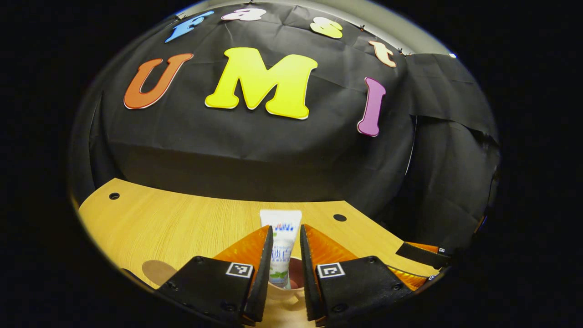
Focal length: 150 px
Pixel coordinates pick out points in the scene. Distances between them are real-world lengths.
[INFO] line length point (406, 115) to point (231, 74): 0.865 m
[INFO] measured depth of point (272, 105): 0.422 m
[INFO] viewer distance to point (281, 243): 0.130 m
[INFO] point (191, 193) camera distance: 0.403 m
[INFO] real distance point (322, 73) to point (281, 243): 0.580 m
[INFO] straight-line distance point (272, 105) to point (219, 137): 0.198 m
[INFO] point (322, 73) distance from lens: 0.428 m
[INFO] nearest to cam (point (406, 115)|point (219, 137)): point (219, 137)
